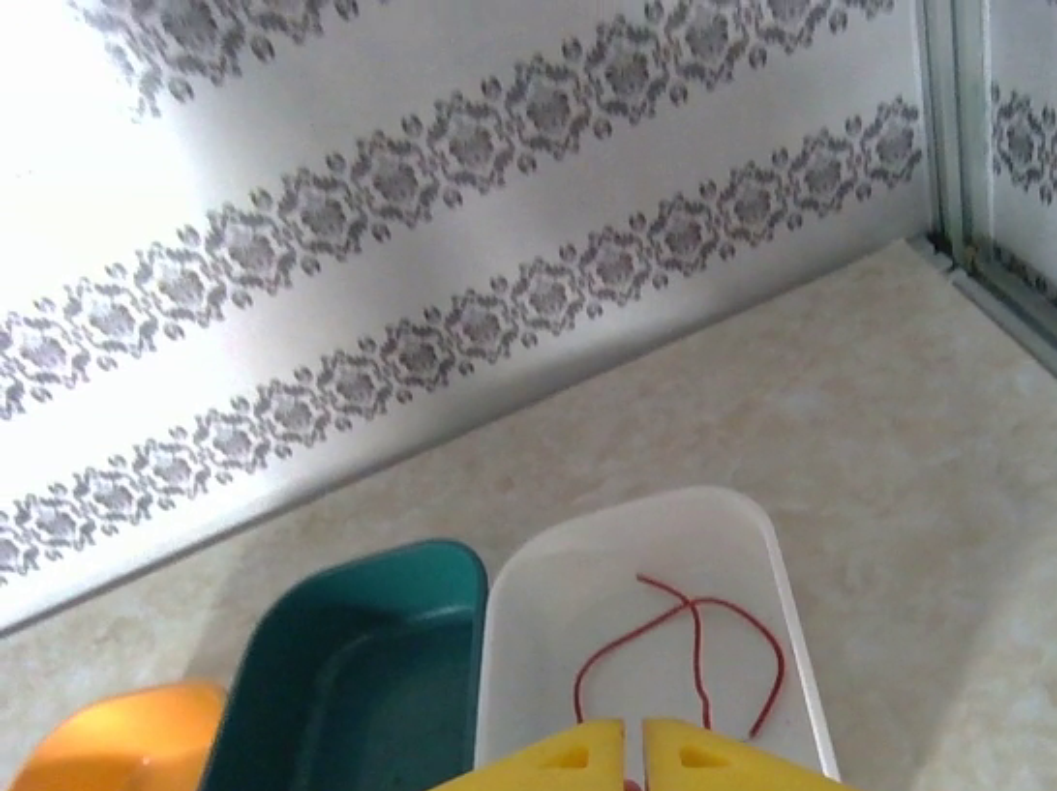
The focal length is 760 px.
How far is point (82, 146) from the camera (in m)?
0.486
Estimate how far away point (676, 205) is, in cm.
59.3
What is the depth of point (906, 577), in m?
0.418
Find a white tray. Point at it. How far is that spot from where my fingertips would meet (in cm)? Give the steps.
Where the fingertips would meet: at (625, 759), depth ~ 9.3 cm
White tray: at (639, 513), depth ~ 44.0 cm
Forward = object depth - fingertip depth = 44.0 - 9.3 = 34.7 cm
Right of the fingertips ~ 1.1 cm
Down from the fingertips ~ -1.2 cm
Straight-line distance = sqrt(forward**2 + right**2 + down**2) = sqrt(34.7**2 + 1.1**2 + (-1.2)**2) = 34.7 cm
